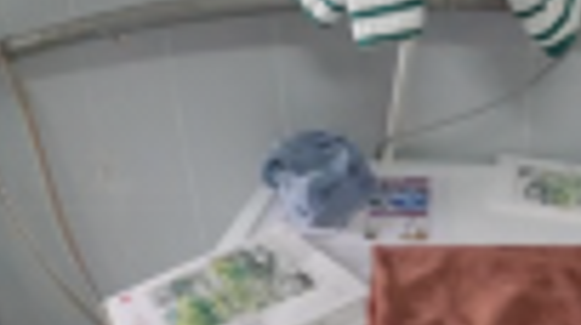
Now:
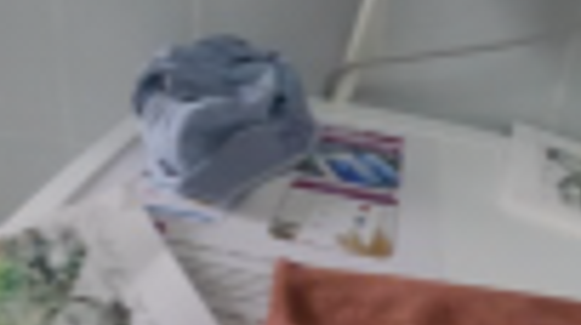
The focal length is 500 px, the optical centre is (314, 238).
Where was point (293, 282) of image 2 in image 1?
[382, 253]
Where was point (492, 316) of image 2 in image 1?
[477, 253]
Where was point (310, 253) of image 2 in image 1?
[387, 240]
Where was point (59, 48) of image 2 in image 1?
[185, 144]
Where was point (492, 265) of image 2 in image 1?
[482, 236]
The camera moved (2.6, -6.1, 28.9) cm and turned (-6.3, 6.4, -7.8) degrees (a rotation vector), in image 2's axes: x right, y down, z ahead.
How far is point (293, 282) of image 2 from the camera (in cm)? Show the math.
Same point in image 1: (382, 253)
Lens distortion: small
With the camera's turn undone = (382, 253) rotated by (6.3, -6.4, 7.8) degrees = (327, 203)
Parallax in y = 203 - 282 = -79 px
Pixels from centre = 203 - 238 = -35 px
Depth = (focal length · move down - pixels from centre · move ahead) / parallax = (500 · (-6.1) - (-35) · 28.9) / (-79) = (-3050 - (-1011.5)) / (-79) = -2038.5 / (-79) = 25.8 cm
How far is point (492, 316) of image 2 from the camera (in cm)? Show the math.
Same point in image 1: (477, 253)
Lens distortion: too large to triangulate
Depth ≈ 23.9 cm
